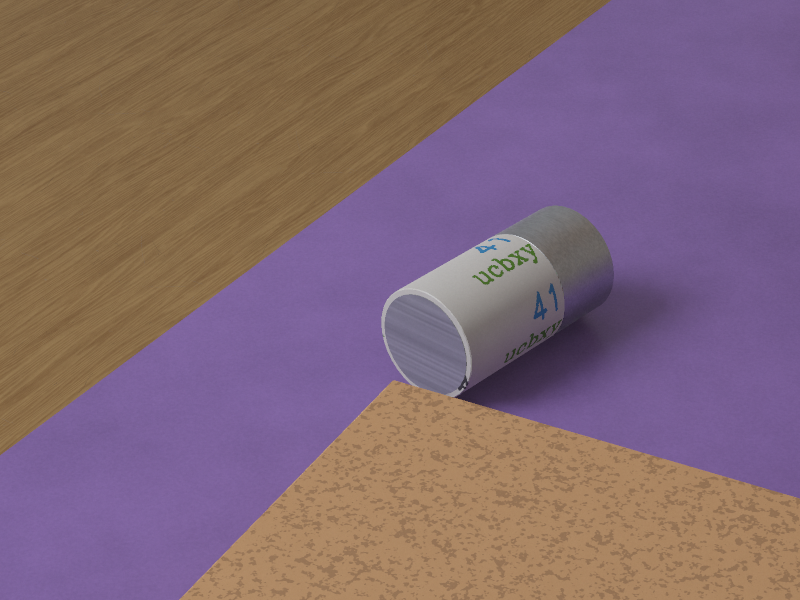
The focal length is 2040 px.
**How far away does the battery seen at (497, 300) sit from the point where this was shot? Roughly is fine.**
43 centimetres

**The surface at (191, 384) closer than 100 centimetres to the lens?**
yes

**The surface at (787, 516) from the battery seen at (497, 300), distance? Roughly is fine.**
9 centimetres

**What's the camera depth reading for the surface at (788, 479)? Roughly is fine.**
42 centimetres

**Distance of the surface at (427, 283) from the lens? Roughly is fine.**
43 centimetres

